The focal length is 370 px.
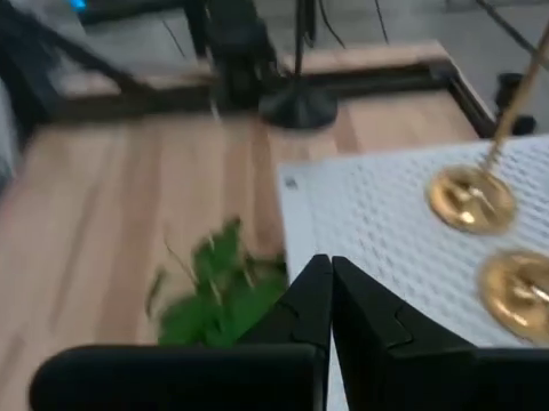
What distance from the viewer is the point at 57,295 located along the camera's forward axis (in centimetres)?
44.1

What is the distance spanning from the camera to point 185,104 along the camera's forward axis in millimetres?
642

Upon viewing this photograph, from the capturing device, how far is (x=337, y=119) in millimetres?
613

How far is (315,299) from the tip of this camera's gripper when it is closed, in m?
0.034

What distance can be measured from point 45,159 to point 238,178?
1.045 feet

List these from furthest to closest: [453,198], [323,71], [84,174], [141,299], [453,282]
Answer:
1. [323,71]
2. [84,174]
3. [141,299]
4. [453,198]
5. [453,282]

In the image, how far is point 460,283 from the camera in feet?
0.793

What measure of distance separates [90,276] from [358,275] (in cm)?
44.2

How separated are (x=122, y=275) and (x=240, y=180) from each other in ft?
0.649

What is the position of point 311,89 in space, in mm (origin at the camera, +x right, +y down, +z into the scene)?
(66, -203, 648)

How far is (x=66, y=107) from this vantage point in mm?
668

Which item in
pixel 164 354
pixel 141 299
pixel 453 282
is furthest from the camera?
pixel 141 299

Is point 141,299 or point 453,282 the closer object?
point 453,282

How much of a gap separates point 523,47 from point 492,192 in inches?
105.83

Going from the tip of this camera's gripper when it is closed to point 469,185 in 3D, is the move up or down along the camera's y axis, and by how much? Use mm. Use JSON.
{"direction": "up", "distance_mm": 35}

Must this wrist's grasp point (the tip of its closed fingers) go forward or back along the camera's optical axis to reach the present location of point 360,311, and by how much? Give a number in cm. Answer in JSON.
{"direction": "back", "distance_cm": 3.9}

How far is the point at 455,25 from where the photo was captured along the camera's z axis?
2.536m

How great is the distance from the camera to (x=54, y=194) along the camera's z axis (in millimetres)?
551

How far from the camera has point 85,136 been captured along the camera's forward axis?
637mm

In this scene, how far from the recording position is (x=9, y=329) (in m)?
0.418

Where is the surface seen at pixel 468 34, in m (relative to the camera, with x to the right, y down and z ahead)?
(1.323, -1.165, 2.444)

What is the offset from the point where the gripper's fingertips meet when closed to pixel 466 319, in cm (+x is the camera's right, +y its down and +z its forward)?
(10.4, 5.3, 11.8)

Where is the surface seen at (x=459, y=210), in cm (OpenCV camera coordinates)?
(13.9, 0.4, 27.1)

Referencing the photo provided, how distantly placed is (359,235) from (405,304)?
0.675 feet

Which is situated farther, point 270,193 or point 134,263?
point 270,193

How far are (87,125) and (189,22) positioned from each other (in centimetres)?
44.4
